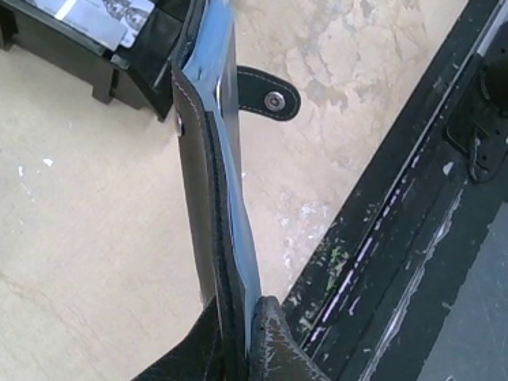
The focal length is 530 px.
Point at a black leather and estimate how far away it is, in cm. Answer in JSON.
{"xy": [258, 83], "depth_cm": 23.7}
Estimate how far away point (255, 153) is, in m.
0.50
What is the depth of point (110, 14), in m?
0.46
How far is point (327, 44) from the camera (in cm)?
55.2
